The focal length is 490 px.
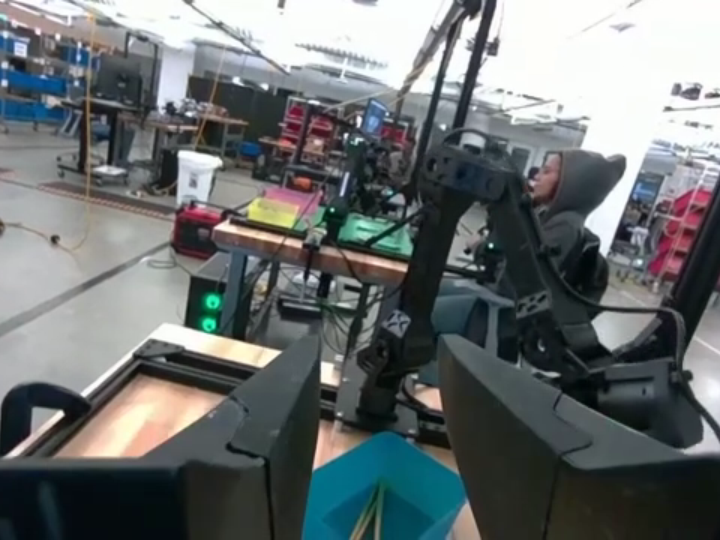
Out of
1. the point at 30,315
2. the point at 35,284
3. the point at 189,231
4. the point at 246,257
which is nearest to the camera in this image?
the point at 246,257

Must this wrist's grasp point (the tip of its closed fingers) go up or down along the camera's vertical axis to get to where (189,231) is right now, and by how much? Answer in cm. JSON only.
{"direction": "up", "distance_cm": 33.8}

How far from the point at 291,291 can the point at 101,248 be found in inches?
74.17

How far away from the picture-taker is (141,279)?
11.119ft

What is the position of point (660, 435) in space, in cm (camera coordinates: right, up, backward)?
(26.4, -14.6, -43.4)

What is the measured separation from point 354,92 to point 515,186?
511.1cm

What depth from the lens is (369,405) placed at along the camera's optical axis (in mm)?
726

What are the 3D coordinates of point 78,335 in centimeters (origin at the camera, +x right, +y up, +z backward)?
(-148.6, -34.5, -248.6)

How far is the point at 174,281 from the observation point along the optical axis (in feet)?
11.472

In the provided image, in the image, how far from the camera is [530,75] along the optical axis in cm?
493.5

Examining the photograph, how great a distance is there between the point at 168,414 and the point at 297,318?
2.175m

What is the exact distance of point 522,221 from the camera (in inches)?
21.83

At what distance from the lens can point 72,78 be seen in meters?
5.229

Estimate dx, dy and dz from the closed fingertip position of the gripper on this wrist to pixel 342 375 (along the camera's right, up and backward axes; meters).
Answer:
(-0.035, -0.157, -0.700)

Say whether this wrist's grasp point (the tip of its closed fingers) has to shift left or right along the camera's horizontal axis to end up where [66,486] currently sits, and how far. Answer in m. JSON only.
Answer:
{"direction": "left", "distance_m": 0.027}

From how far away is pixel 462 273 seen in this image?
1935 mm

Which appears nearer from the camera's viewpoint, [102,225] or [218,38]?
[102,225]

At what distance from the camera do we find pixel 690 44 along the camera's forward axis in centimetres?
460.7

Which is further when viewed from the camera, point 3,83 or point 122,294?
point 3,83

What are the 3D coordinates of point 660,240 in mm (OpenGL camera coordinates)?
(3374, 328, -5571)

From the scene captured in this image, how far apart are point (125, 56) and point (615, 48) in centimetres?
493.4

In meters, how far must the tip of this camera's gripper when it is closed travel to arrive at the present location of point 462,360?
0.023

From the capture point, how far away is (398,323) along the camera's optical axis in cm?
68.0

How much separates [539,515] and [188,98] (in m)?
6.002

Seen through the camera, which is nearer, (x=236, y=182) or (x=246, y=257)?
(x=246, y=257)

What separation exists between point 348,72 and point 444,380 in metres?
5.556

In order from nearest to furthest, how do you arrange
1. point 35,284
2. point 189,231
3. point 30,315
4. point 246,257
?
point 246,257 < point 30,315 < point 35,284 < point 189,231
